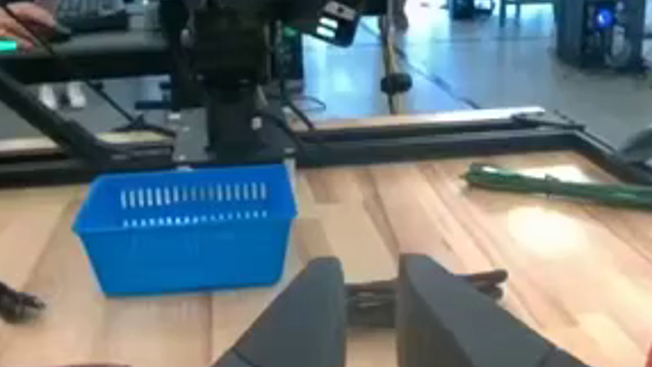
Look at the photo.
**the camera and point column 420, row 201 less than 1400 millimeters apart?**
yes

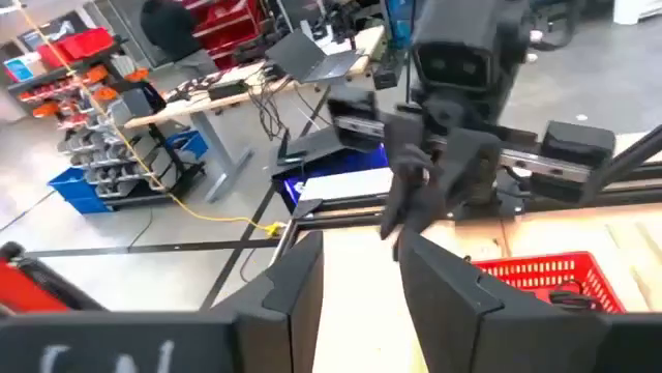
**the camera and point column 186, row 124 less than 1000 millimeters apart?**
no

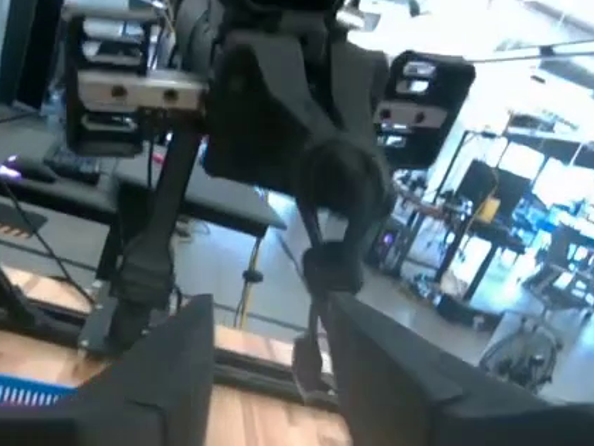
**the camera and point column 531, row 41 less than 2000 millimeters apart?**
no

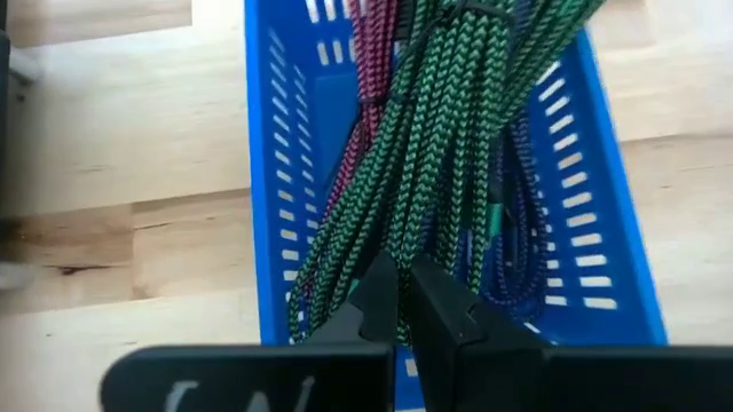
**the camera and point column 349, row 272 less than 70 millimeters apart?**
no

